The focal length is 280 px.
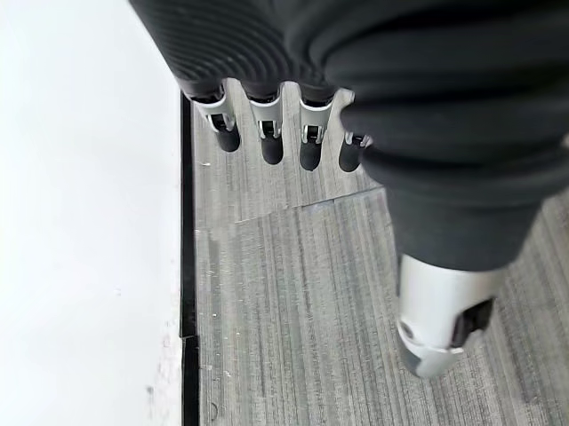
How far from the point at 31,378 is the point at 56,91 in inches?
21.48

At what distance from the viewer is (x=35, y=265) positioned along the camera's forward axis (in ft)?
1.575

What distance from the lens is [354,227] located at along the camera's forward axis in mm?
605

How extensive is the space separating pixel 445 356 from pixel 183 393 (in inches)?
30.16

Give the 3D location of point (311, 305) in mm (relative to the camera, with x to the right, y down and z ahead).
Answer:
(47, 171, 611)

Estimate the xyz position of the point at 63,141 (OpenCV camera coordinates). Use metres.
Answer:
(-0.461, -0.177, 0.566)

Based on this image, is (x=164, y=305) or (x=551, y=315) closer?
(x=551, y=315)

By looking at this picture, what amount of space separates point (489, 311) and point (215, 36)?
93 millimetres

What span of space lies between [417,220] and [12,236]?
0.634 meters

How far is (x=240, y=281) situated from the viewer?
2.321 feet

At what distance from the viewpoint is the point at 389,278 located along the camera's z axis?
21.73 inches

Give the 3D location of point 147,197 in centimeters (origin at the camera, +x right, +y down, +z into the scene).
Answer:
(-36.7, -7.9, 71.5)

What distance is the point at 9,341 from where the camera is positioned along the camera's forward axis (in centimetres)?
42.8

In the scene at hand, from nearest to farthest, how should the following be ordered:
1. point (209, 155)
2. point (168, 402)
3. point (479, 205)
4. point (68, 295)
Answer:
point (479, 205) < point (68, 295) < point (168, 402) < point (209, 155)

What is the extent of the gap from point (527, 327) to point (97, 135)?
3.010ft

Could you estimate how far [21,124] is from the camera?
1.662 ft

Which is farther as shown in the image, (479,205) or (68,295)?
(68,295)

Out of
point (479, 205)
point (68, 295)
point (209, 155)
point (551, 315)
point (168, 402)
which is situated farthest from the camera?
point (209, 155)

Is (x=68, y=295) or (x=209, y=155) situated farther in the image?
(x=209, y=155)

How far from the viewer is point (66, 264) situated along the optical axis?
1.713 feet

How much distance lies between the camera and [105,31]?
2.336ft

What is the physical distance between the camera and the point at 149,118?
0.783 m

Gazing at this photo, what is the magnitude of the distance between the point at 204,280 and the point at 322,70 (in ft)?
2.498
